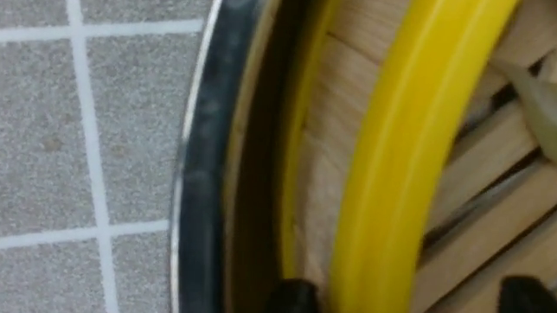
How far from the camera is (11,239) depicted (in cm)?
19.1

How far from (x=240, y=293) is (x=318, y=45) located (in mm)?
40

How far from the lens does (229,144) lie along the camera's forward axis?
0.110 meters

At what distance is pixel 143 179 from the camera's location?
190 millimetres

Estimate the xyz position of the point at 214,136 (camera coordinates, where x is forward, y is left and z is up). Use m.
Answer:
(0.109, 0.009, 0.003)

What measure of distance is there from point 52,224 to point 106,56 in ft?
0.137

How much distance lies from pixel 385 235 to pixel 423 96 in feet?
0.055

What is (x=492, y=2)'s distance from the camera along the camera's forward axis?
84 mm

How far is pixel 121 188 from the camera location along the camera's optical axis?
19.0cm

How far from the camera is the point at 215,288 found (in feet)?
0.395

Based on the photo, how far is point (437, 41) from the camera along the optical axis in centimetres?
8.5

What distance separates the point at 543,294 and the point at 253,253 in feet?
0.144

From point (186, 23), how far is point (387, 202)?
4.02 inches

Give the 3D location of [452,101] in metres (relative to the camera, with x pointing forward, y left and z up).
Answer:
(0.086, -0.019, 0.006)

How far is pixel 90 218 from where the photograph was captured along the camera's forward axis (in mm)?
191

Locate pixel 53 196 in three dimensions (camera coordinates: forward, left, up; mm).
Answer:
(189, 51, -9)

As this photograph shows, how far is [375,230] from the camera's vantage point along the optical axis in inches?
3.54
